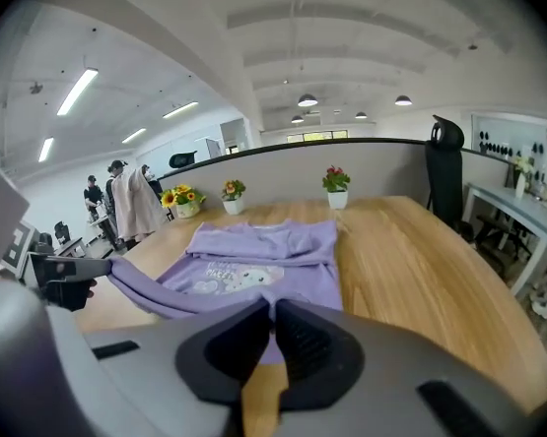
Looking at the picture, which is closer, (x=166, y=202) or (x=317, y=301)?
(x=317, y=301)

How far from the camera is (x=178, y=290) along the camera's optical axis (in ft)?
0.89

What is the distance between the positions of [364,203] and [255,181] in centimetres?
52.4

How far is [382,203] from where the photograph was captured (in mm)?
511

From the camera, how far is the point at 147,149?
440.5 centimetres

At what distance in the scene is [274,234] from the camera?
37.1cm

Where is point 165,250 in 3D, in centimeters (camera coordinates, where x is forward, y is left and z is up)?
(45.2, 38.6, -11.0)

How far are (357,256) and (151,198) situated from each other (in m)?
1.32

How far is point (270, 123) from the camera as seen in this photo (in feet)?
17.38

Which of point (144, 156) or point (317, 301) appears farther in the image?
point (144, 156)

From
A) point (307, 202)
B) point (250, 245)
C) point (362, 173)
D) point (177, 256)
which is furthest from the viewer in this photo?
point (362, 173)

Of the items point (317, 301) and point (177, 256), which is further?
point (177, 256)

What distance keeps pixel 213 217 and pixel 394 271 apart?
26.98 inches

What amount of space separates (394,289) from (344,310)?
104mm

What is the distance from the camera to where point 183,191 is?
66.9 cm

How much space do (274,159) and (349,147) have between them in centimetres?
39.0

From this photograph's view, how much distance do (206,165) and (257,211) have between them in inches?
15.81

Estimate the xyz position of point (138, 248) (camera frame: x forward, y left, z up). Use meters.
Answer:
(0.497, 0.577, -0.122)

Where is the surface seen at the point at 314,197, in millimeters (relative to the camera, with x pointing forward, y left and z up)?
(782, -223, 115)

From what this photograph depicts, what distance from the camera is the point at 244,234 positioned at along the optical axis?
424mm

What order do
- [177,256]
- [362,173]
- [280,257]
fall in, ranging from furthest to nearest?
[362,173] → [177,256] → [280,257]

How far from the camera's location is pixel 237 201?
0.62 metres

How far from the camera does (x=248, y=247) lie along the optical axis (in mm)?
353
